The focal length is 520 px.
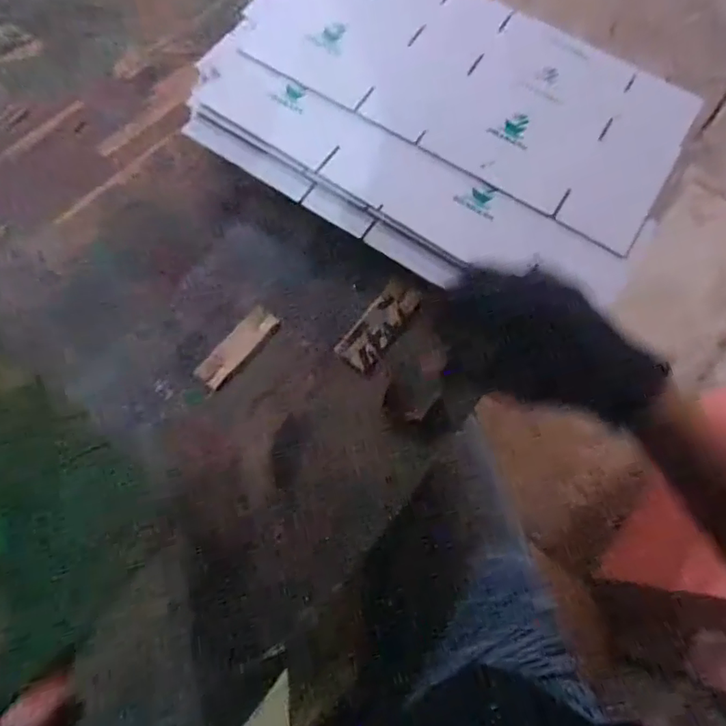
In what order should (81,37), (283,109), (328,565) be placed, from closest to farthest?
(328,565) < (283,109) < (81,37)

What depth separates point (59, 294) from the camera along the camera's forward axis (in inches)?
20.28

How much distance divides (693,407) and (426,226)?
90.5 cm

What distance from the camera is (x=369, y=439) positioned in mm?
493

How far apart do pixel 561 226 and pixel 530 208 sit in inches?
1.29

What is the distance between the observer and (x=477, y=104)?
20.27 inches

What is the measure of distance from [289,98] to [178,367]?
0.947 ft

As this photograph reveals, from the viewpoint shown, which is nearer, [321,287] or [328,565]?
[328,565]

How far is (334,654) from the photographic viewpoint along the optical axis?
1.459ft

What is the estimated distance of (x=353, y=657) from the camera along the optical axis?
1.463 feet

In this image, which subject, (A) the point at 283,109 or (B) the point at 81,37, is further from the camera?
(B) the point at 81,37

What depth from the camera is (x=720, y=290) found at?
107.7cm

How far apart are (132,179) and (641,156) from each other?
0.526 m

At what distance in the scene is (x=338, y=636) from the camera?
45.0cm

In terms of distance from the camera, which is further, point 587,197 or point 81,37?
point 81,37

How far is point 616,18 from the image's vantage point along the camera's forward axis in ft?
5.014

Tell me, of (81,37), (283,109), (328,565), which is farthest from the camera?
(81,37)

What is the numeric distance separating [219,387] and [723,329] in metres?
1.050

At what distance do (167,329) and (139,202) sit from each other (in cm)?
15.3

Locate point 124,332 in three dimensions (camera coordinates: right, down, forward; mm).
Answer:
(-228, -30, 505)

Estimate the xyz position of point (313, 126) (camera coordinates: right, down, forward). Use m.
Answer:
(-0.049, -0.233, 0.507)

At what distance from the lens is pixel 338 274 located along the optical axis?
20.80 inches

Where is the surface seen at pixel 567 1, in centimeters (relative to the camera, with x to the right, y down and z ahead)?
(60.5, -107.3, 148.9)
